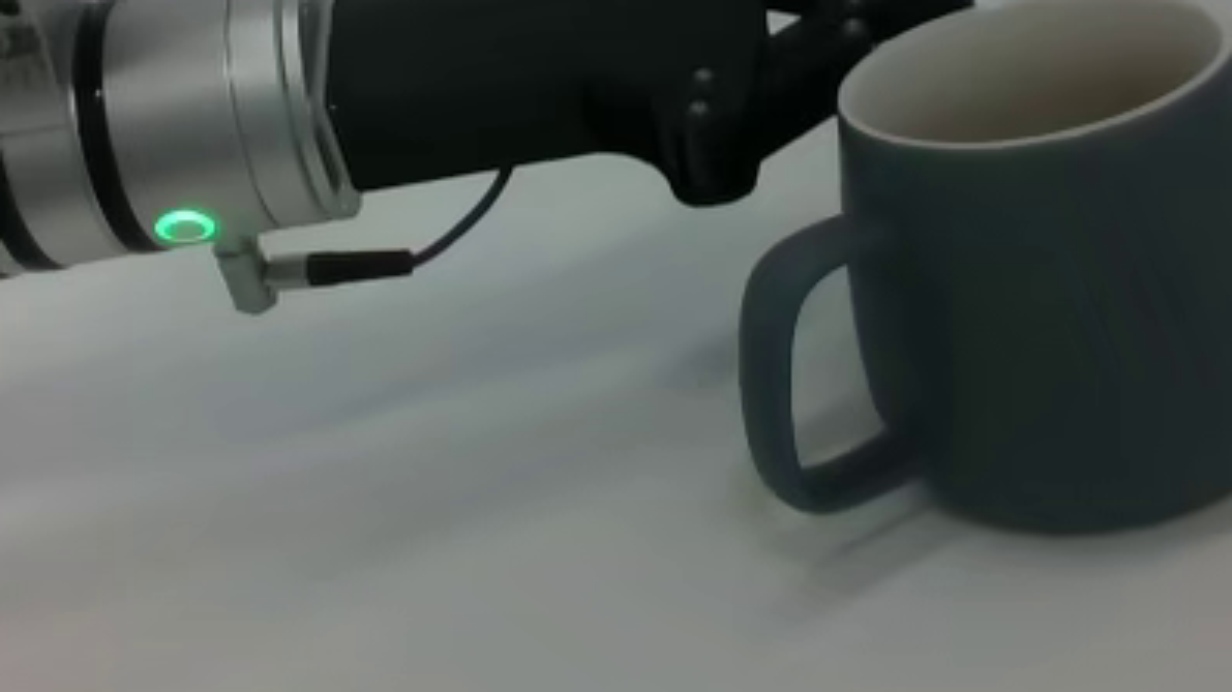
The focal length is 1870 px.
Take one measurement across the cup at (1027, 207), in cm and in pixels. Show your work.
True size ~ 11.3 cm
Endpoints: (1027, 1), (1027, 529)
Size in pixels = 529 - 1 = 528 px
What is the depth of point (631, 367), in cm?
48.7
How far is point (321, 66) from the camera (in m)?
0.421
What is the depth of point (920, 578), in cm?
37.7
